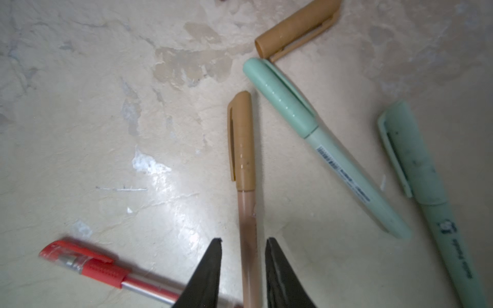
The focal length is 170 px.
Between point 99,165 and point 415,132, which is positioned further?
point 99,165

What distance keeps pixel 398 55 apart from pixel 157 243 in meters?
0.20

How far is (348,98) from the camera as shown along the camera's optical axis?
0.11m

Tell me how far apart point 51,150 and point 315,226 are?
7.92 inches

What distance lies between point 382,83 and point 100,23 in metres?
0.21

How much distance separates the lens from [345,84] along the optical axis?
114mm

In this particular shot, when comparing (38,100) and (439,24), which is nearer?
(439,24)

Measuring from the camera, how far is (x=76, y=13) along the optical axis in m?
0.14

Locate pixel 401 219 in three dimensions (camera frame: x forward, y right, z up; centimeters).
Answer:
(10.7, 9.7, -3.9)

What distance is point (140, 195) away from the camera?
0.413 feet

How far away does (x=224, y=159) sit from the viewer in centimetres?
12.1

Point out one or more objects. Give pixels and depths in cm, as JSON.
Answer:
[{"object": "loose brown cap", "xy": [296, 28], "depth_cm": 10.8}, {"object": "brown pen", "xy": [246, 213], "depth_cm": 10.8}]

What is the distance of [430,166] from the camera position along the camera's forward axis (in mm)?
98

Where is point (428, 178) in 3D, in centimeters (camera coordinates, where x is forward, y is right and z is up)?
(9.8, 10.5, -1.4)

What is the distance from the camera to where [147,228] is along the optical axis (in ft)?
0.41

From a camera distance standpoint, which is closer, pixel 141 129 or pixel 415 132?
pixel 415 132

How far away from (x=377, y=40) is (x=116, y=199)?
0.681 ft

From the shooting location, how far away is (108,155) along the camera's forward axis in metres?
0.13
